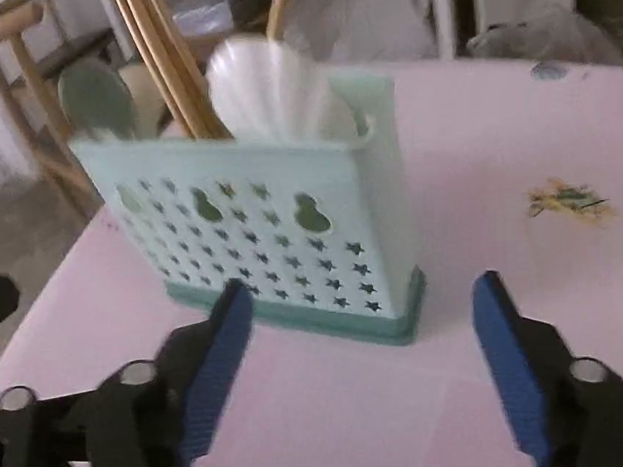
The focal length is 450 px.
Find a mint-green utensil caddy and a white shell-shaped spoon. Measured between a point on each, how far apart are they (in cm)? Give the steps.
Mint-green utensil caddy: pixel (262, 233), depth ~ 21.8 cm
White shell-shaped spoon: pixel (270, 94), depth ~ 17.1 cm
Offset across the image ~ 6.1 cm
Depth offset = 21.8 - 17.1 = 4.7 cm
Total distance = sqrt(offset across the image**2 + depth offset**2) = sqrt(6.1**2 + 4.7**2) = 7.7 cm
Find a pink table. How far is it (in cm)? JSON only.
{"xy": [584, 204], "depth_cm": 29.9}
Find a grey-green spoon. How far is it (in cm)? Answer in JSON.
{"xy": [98, 101], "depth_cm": 23.8}
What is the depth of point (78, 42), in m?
1.442
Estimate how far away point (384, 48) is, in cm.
153.2
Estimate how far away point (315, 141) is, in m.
0.173
